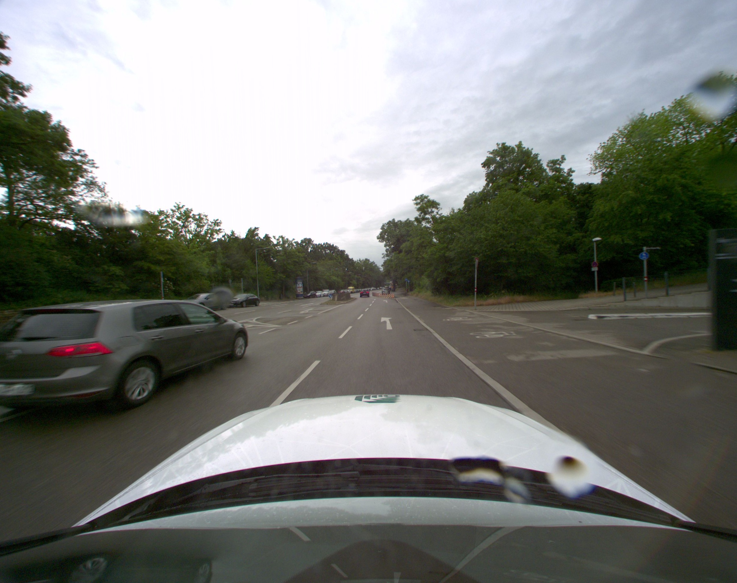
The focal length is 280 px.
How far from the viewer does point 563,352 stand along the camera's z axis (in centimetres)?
580

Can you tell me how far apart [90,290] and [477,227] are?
31738 millimetres

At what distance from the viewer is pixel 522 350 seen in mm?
6271

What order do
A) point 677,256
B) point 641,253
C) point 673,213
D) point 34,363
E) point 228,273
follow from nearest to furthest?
1. point 34,363
2. point 641,253
3. point 673,213
4. point 677,256
5. point 228,273

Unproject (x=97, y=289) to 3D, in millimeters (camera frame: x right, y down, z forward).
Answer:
(-21698, -54, 21623)

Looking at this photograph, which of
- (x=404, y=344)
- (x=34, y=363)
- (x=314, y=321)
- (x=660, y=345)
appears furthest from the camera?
(x=314, y=321)

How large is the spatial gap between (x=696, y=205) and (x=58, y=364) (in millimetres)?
32767

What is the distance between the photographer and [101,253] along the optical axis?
22351 mm

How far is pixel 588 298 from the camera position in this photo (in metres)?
18.2

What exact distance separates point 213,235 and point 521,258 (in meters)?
45.9

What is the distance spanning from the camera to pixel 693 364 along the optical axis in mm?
4410

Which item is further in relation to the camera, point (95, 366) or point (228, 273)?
point (228, 273)

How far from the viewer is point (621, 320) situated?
390 inches

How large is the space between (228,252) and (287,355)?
41.0 metres

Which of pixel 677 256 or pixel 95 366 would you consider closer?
pixel 95 366

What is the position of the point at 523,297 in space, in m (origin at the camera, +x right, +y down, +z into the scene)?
(10.93, 0.57, 20.20)

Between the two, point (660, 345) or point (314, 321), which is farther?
point (314, 321)

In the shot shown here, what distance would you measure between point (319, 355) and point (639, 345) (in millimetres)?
7041

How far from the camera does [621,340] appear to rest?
20.9 feet

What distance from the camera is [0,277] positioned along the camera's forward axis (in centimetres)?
1590

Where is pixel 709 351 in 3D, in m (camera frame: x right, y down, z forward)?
(5.89, 1.06, 4.83)

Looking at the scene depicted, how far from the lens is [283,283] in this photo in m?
53.7

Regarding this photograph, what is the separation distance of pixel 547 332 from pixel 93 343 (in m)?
9.78
